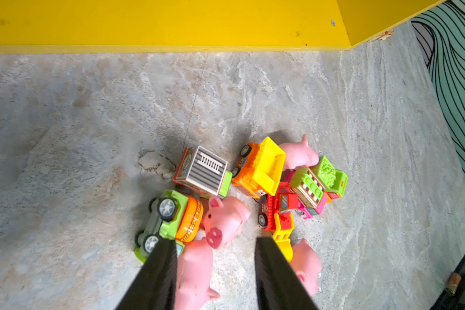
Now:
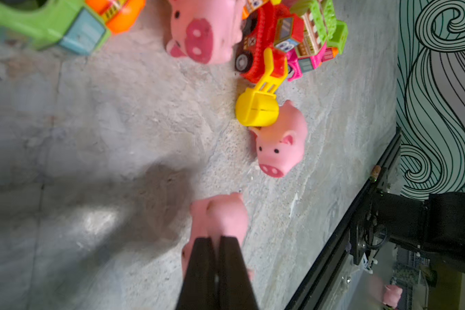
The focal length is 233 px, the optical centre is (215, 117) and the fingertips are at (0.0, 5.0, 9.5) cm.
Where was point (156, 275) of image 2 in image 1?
out of view
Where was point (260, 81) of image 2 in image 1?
[274, 234]
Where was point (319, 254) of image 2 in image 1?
out of view
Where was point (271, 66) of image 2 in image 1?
[279, 225]
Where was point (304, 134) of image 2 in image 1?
[318, 268]
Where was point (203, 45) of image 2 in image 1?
[217, 241]
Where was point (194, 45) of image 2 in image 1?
[213, 240]
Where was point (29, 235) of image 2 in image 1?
out of view
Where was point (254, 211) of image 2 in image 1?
out of view
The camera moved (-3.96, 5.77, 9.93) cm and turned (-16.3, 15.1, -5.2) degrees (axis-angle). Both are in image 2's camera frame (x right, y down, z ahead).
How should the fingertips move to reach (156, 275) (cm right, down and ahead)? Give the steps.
Match in image 1: out of view, so can't triangulate
Depth ≈ 11.6 cm
Right of the camera ≈ -2.9 cm
Down from the camera ≈ 7.4 cm
From the fingertips = (right, down, depth) - fingertips = (-2.9, 7.4, 11.6) - (0.0, 5.0, 9.5) = (-2.9, 2.4, 2.1) cm
Would the fingertips close on that exact spot? no
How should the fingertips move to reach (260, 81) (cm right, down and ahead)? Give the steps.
Match in image 1: (274, 234)
Lens distortion: small, but non-square pixels can throw off triangulation
Depth ≈ 13.8 cm
Right of the camera = (x - centre x) · depth / focal length = (260 - 215) · 13.8 / 233 = 2.7 cm
Down from the camera = (y - centre y) · depth / focal length = (81 - 117) · 13.8 / 233 = -2.1 cm
From the fingertips = (right, down, depth) - fingertips = (2.7, -2.1, 13.8) - (0.0, 5.0, 9.5) = (2.7, -7.1, 4.3) cm
Would the fingertips close on that exact spot? no
